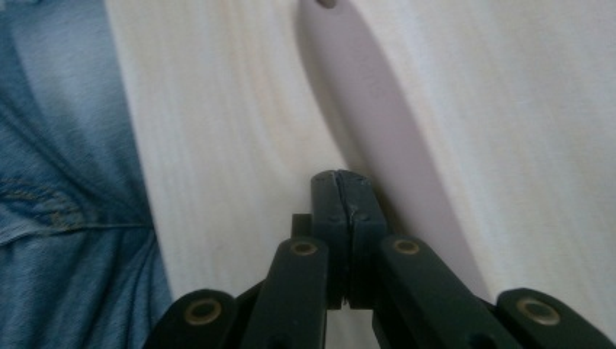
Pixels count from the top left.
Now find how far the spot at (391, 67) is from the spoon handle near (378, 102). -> 1.5 cm
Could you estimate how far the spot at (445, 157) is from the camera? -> 11.4 cm
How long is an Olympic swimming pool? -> An Olympic swimming pool is 50 metres long.
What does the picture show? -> A black gripper is over a pale wooden surface next to a long pinkish-grey handle with a hole at its end, with blue denim at the left.
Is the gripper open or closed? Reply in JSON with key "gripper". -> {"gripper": "closed"}
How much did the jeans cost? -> Can't tell from the photo.
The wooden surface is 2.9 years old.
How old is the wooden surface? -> The wooden surface is 2.9 years old.
